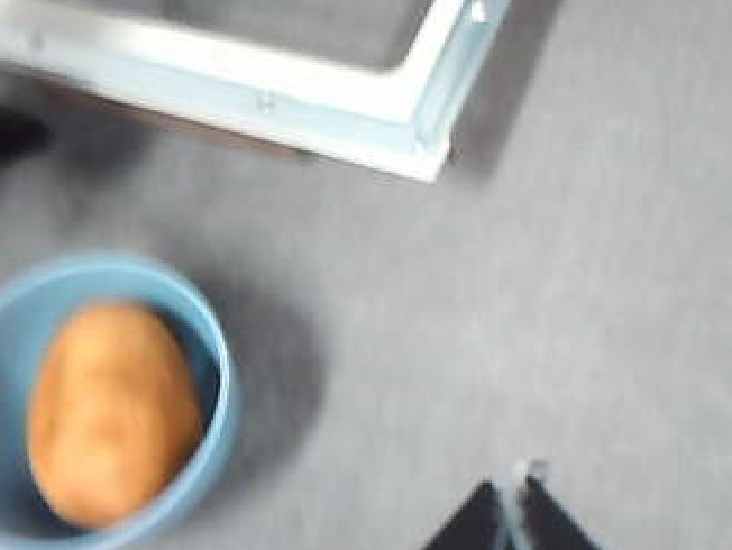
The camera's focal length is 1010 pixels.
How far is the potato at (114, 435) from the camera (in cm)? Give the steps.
Actual span ≈ 8.8 cm
Edges: (114, 304), (114, 521)
Span in the image = 521 - 304 = 217 px
Depth = focal length · actual span / span in the image = 1010 · 8.8 / 217 = 41.0 cm
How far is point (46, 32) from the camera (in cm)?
49.9
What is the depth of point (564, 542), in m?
0.11
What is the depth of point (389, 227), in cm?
47.2
